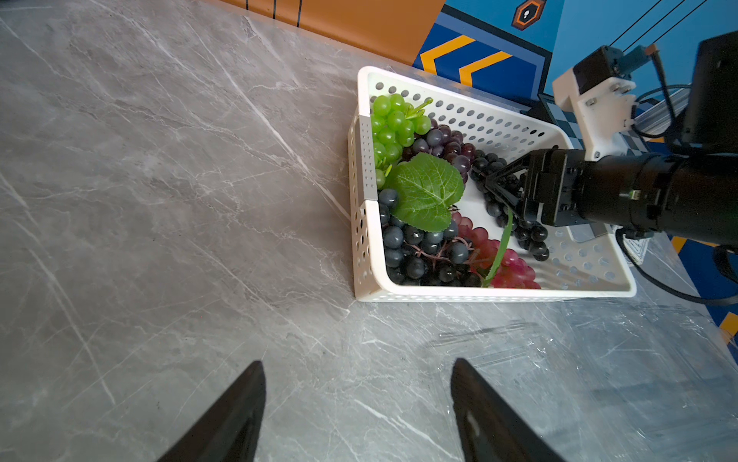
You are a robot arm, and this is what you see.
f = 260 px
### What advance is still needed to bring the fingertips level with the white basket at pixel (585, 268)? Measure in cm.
About 18.6 centimetres.

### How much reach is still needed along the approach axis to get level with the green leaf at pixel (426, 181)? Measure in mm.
About 172 millimetres.

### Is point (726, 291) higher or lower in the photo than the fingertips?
Higher.

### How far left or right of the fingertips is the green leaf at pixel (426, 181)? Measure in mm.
Right: 62 millimetres.

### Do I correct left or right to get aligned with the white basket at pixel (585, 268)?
Right.

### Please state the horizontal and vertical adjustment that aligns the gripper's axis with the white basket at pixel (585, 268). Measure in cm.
Right: 26.3 centimetres, down: 8.8 centimetres.

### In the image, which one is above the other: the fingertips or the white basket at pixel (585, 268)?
The white basket at pixel (585, 268).

